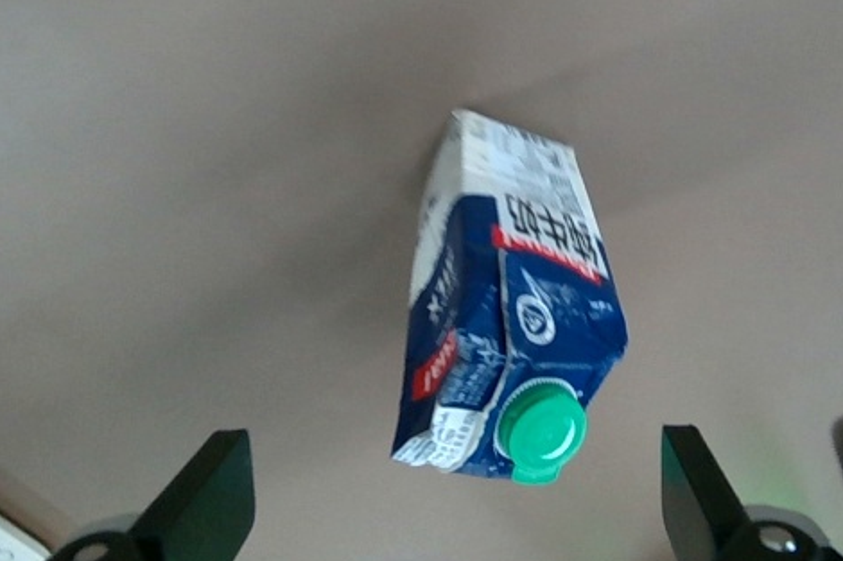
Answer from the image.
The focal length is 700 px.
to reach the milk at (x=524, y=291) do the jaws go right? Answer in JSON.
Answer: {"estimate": true}
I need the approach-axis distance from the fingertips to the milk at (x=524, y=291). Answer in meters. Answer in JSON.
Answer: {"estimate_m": 0.090}
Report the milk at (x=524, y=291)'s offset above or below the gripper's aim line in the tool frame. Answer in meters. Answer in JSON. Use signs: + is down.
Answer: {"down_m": -0.011}
